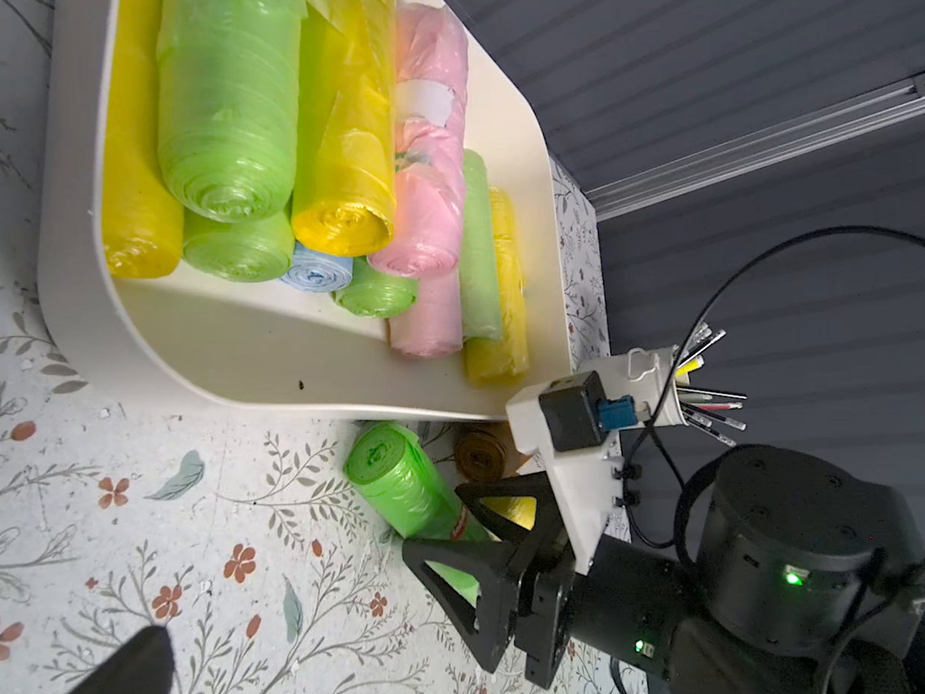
I'm aiming for the paler green roll at (376, 295): left or right from here?

left

What distance is the pink roll at (426, 330) from the camera at (cm)? Round it. Spell it out.

thirty-three centimetres

From the tips of the fingers, how far forward along the approach axis is the paler green roll at (376, 295) (cm)? Round it. Spell it out.

twenty-two centimetres

